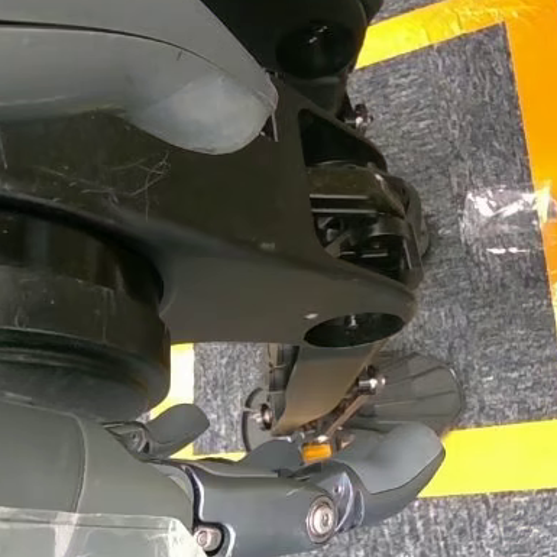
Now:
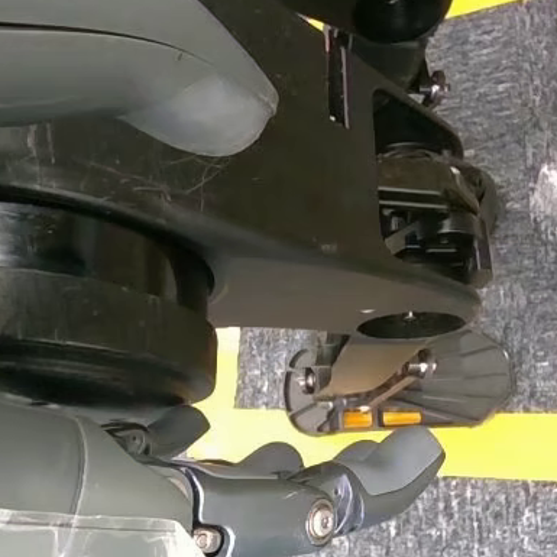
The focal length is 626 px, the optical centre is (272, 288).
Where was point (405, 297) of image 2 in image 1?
[346, 298]
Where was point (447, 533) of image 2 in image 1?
[415, 555]
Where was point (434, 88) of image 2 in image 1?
[358, 120]
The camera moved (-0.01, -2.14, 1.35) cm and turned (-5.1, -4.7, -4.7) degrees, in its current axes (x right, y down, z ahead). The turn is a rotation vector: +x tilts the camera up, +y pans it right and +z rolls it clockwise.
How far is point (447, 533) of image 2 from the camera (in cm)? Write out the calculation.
In image 1: (415, 555)
Lens distortion: small
Corrected for the turn = (415, 555) rotated by (5.1, 4.7, 4.7) degrees = (444, 509)
Shift in y = 509 - 533 = -24 px
Pixels from centre = 509 - 288 = 221 px
Depth = (focal length · move down - pixels from centre · move ahead) / shift = (626 · (-2.14) - 221 · 1.35) / (-24) = (-1339.64 - 298.35) / (-24) = -1637.99 / (-24) = 68.2 cm
